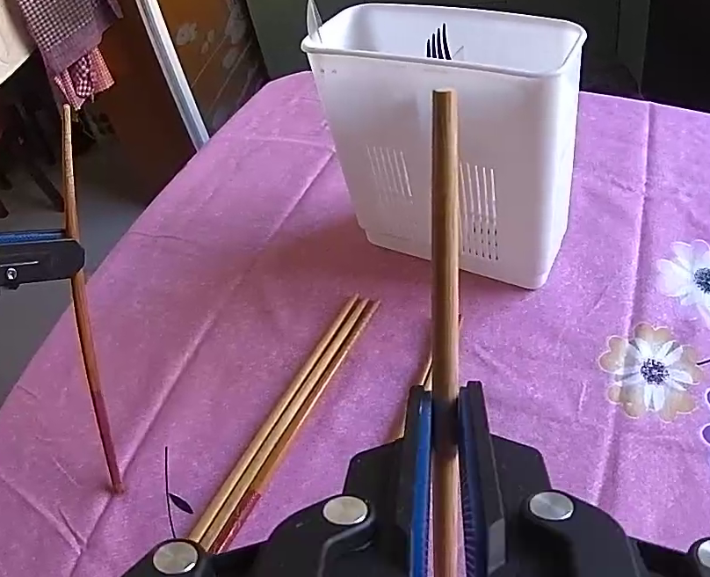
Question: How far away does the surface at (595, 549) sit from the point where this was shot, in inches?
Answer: 2.6 in

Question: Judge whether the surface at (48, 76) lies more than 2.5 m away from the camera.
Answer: nope

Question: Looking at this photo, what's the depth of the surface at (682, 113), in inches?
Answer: 16.2 in

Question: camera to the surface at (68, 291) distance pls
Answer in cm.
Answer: 157.9 cm

